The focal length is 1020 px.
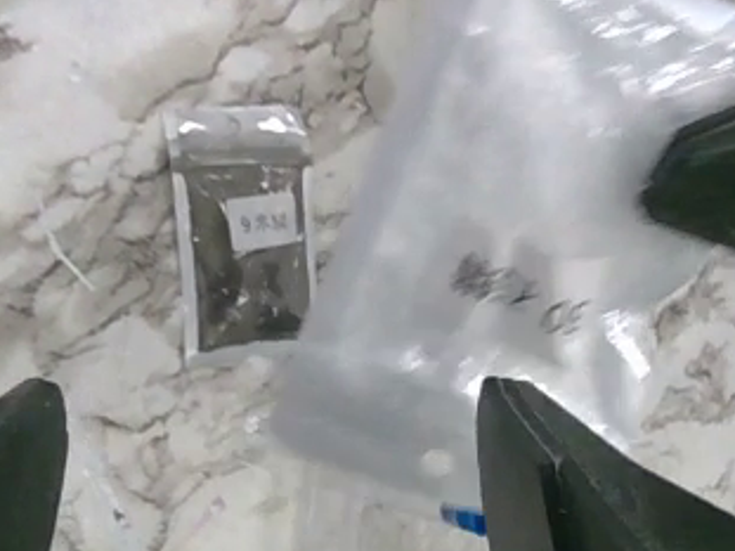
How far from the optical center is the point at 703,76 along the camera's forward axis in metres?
0.14

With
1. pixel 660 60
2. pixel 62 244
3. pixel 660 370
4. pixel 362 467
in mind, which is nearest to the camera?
pixel 660 60

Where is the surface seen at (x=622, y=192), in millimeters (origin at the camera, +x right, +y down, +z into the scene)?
(37, -12, 150)

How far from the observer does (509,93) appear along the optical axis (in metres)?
0.14

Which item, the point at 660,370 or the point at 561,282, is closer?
the point at 561,282

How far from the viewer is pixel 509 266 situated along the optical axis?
15.5cm

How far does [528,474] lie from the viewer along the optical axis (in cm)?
11.6

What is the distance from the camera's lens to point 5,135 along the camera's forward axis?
0.34 meters

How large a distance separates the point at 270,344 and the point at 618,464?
0.30 meters

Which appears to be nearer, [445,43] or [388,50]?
[445,43]

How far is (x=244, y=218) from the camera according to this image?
0.39 m

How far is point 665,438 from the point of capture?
20.62 inches

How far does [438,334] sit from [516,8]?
5.0cm

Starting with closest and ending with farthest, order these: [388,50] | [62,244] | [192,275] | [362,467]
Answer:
[362,467]
[62,244]
[192,275]
[388,50]

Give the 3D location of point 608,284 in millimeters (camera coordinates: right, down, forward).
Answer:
(36, 1, 156)

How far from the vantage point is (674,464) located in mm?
528

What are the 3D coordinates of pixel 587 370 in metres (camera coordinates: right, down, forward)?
(0.034, 0.015, 0.163)

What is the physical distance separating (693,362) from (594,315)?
15.83 inches

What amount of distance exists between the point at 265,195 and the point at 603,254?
0.25m

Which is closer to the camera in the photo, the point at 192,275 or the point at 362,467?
the point at 362,467

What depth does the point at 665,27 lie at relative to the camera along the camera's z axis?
142 mm

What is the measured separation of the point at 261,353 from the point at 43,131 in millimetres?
117
